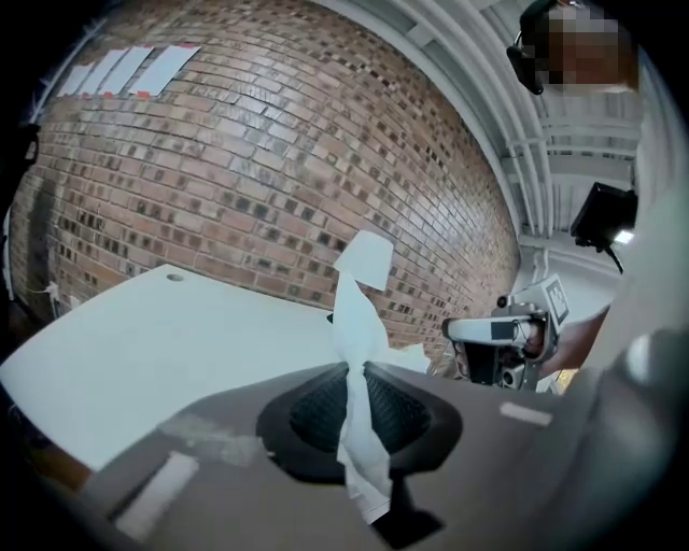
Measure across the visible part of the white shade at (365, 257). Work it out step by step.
Actual span ≈ 17.2 cm
Opposite edges: (346, 247), (389, 269)
Apparent span = sqrt((389 - 346)^2 + (269 - 247)^2) = 48 px
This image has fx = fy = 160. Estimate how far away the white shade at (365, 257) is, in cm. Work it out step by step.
Depth = focal length * actual span / apparent span = 160 * 17.2 / 48 = 57.3 cm
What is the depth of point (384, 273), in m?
0.570
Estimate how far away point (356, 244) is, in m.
0.554
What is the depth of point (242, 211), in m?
0.492
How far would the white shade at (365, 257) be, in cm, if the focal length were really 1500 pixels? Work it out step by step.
Depth = focal length * actual span / apparent span = 1500 * 17.2 / 48 = 537.5 cm
